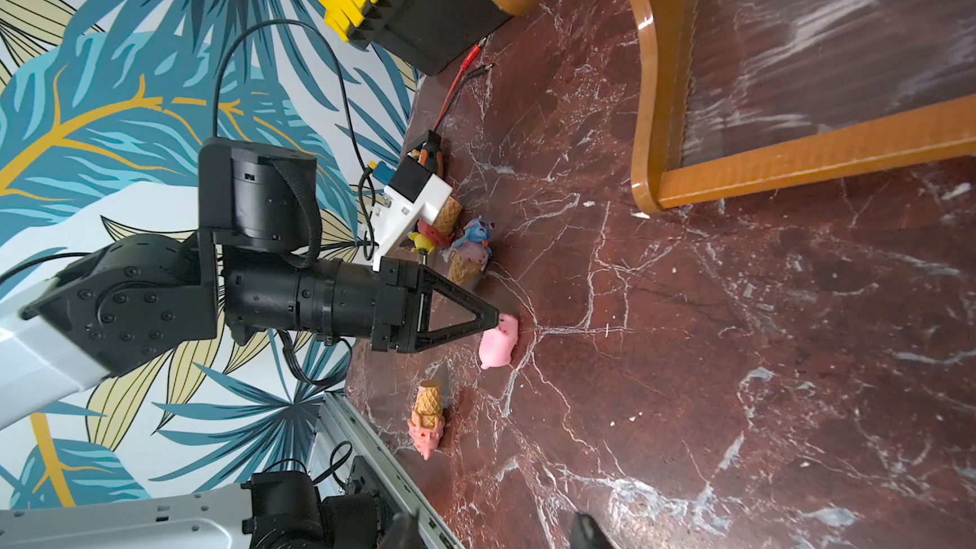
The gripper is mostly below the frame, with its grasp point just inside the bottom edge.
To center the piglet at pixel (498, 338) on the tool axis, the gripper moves 0.4 cm to the right and 7.9 cm down.
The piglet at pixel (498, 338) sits 24.4 cm from the gripper's fingertips.
